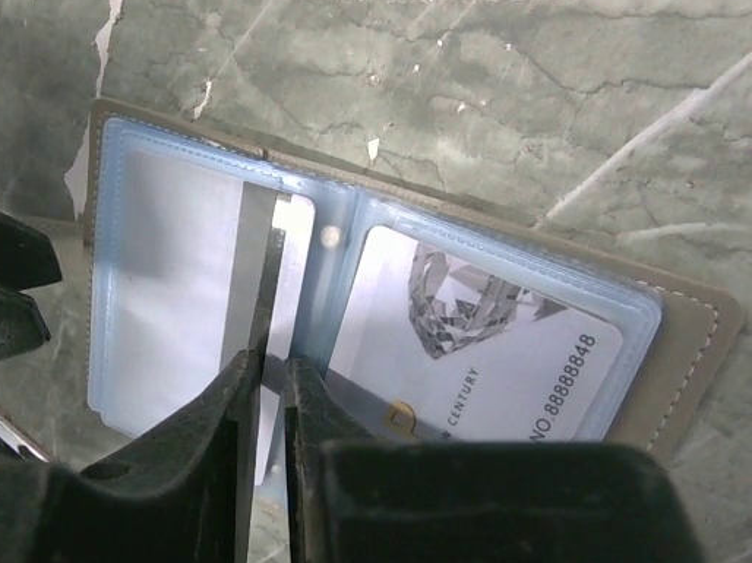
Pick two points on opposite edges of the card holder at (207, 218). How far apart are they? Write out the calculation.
True size ≈ 15.2 cm
Opposite edges: (92, 263), (682, 434)
Size in the image = √((682 - 92)² + (434 - 263)²) = 614 px
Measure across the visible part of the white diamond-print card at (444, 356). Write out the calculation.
True size ≈ 5.3 cm
Opposite edges: (346, 314), (583, 416)
Size in the image = √((583 - 346)² + (416 - 314)²) = 258 px
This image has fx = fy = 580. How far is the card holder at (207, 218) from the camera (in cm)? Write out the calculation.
Distance = focal length × true size / size in the image = 580 × 15.2 / 614 = 14.4 cm
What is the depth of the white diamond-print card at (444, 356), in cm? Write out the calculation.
Distance = focal length × true size / size in the image = 580 × 5.3 / 258 = 11.9 cm
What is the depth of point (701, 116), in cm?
10.0
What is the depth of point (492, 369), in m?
0.119
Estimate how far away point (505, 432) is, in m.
0.122
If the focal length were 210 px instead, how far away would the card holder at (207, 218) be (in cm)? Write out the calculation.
Distance = focal length × true size / size in the image = 210 × 15.2 / 614 = 5.2 cm
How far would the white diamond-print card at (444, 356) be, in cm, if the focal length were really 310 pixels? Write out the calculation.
Distance = focal length × true size / size in the image = 310 × 5.3 / 258 = 6.4 cm
